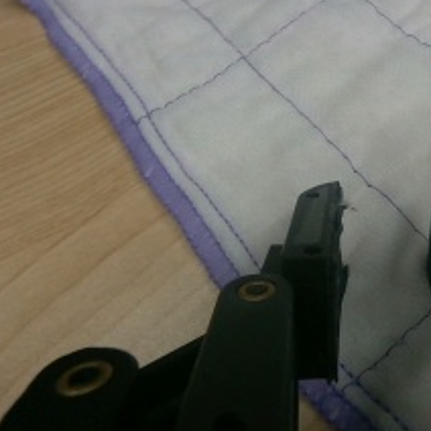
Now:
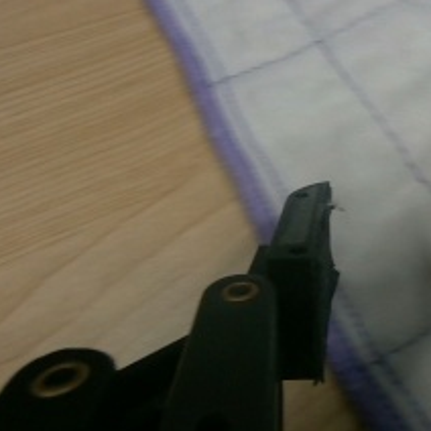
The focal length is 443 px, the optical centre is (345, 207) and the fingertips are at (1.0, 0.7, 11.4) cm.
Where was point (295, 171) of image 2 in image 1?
[237, 198]
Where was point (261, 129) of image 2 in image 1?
[195, 160]
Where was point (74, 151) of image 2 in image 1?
out of view
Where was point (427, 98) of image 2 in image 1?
[363, 99]
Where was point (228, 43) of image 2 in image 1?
[148, 75]
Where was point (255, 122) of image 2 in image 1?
[187, 154]
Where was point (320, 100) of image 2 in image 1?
[253, 119]
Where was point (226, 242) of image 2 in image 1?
[147, 269]
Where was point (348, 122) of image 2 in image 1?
[286, 137]
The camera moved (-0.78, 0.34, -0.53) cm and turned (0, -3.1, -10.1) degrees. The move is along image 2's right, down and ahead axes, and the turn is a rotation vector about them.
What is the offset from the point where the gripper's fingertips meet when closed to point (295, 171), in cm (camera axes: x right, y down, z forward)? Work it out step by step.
Same point in image 1: (237, 198)
Lens distortion: small
Without the rotation = (237, 198) rotated by (0, 3.1, 10.1) degrees = (265, 182)
Parallax in x = 265 - 295 = -30 px
Pixels from centre = 265 - 345 = -80 px
Depth = (focal length · move right - pixels from centre · move ahead) / parallax = (443 · (-0.78) - (-80) · (-0.53)) / (-30) = (-345.54 - 42.4) / (-30) = -387.94 / (-30) = 12.9 cm
Right of the camera = (x - centre x) · depth / focal length = (295 - 345) · 12.9 / 443 = -1.5 cm
Down from the camera = (y - centre y) · depth / focal length = (171 - 207) · 12.9 / 443 = -1.0 cm
From the fingertips = (right, down, depth) - fingertips = (-1.5, -1.0, 12.9) - (1.0, 0.7, 11.4) = (-2.5, -1.7, 1.5) cm
Between the fingers? no
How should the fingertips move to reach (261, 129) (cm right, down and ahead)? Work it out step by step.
Same point in image 1: (195, 160)
Lens distortion: small
Without the rotation = (195, 160) rotated by (0, 3.1, 10.1) degrees = (231, 138)
Parallax in x = 231 - 261 = -30 px
Pixels from centre = 231 - 345 = -114 px
Depth = (focal length · move right - pixels from centre · move ahead) / parallax = (443 · (-0.78) - (-114) · (-0.53)) / (-30) = (-345.54 - 60.42) / (-30) = -405.96 / (-30) = 13.5 cm
Right of the camera = (x - centre x) · depth / focal length = (261 - 345) · 13.5 / 443 = -2.6 cm
Down from the camera = (y - centre y) · depth / focal length = (129 - 207) · 13.5 / 443 = -2.4 cm
From the fingertips = (right, down, depth) - fingertips = (-2.6, -2.4, 13.5) - (1.0, 0.7, 11.4) = (-3.6, -3.1, 2.1) cm
Between the fingers? no
